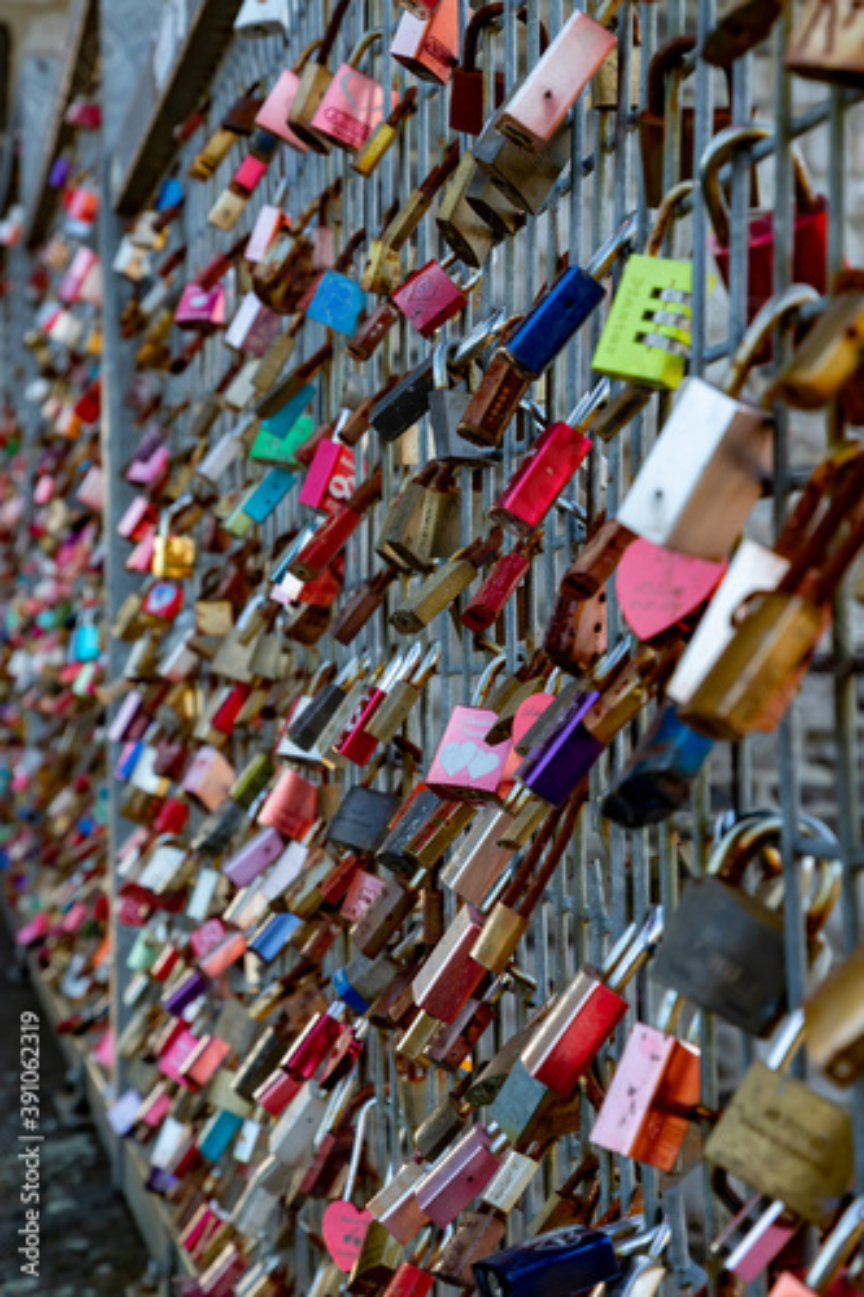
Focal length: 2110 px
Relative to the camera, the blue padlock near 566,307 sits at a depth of 648 mm.
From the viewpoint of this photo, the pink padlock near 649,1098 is 570 mm away.
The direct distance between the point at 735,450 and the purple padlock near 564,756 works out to 121 mm.
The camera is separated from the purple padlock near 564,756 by 607 mm.
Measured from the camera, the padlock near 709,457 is 522 mm away.
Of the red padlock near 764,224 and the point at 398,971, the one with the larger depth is the point at 398,971.
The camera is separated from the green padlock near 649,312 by 577 mm.
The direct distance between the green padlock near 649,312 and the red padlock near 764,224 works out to 39 mm.
